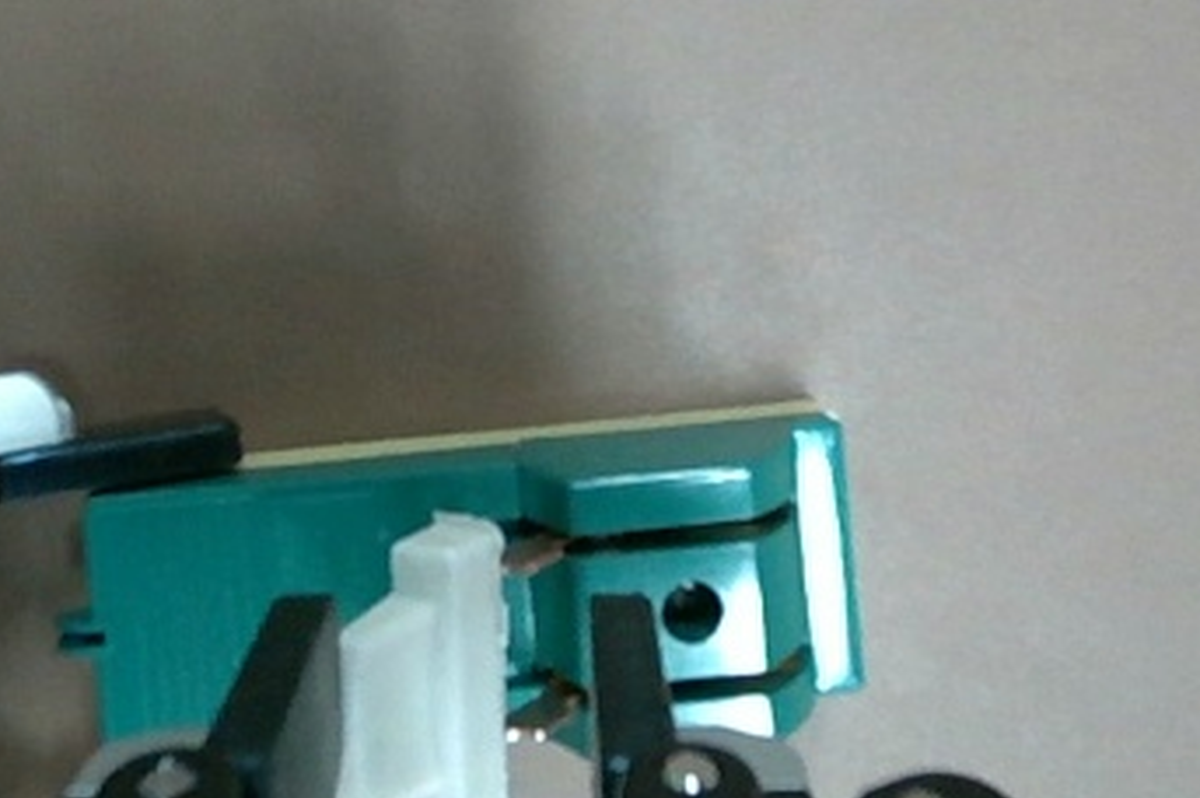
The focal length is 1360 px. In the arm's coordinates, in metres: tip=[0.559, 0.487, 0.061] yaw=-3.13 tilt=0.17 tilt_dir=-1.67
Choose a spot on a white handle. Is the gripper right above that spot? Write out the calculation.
White handle: pixel (418, 708)
Going straight down, the gripper lands at: (460, 689)
Gap right in the picture ~ -0.005 m
Gap up in the picture ~ -0.001 m
Picture right, in the arm's axes = (cos(yaw), sin(yaw)) = (cos(-3.13), sin(-3.13)) = (-1.000, -0.012)
Picture up, in the arm's axes = (-sin(yaw), cos(yaw)) = (0.012, -1.000)
Move = gap right * picture right + gap up * picture up = -0.005 * (-1.000, -0.012) + (-0.001) * (0.012, -1.000) = (0.005, 0.001) m
Target = tip + move = (0.559, 0.487) + (0.005, 0.001) = (0.564, 0.488) m
Length of the move = sqrt(0.005**2 + 0.001**2) = 0.005 m
Lined up (within 0.02 m)? 0.005 < 0.02, so yes
